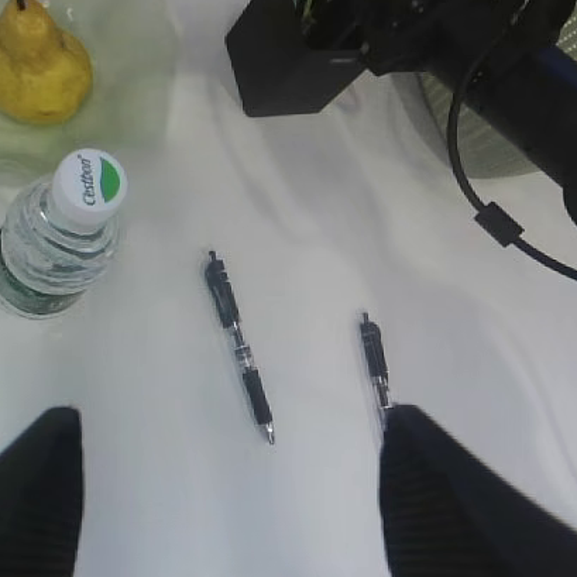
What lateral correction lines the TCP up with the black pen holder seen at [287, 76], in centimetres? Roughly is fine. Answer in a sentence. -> The arm's lateral step to align the jaws with the black pen holder seen at [287, 76] is 4 centimetres right.
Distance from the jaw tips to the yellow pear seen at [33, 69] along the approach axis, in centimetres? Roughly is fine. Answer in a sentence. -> In the pointing direction, the distance still to close between the jaws and the yellow pear seen at [33, 69] is 35 centimetres.
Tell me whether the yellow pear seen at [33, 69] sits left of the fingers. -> Yes
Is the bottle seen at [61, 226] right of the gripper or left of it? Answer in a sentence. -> To bring the tool in line with the bottle seen at [61, 226], nudge it left.
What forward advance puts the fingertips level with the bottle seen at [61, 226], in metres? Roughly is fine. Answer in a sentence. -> Only counting the approach direction, the bottle seen at [61, 226] is forward of the fingertip plane by 0.21 metres.
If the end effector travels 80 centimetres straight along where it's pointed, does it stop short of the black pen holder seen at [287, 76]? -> No
